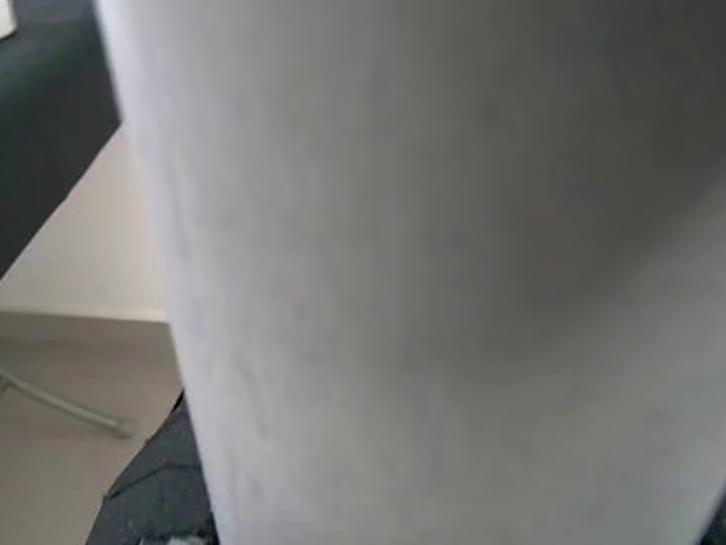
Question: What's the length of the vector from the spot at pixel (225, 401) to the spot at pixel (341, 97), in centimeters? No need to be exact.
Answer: 3 cm

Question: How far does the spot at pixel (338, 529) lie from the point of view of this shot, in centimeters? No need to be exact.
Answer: 6 cm

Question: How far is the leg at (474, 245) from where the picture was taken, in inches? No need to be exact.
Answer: 2 in

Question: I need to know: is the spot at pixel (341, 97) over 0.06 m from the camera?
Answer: No

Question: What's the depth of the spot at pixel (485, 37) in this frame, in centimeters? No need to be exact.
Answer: 5 cm

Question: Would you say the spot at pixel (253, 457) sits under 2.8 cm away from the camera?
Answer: No

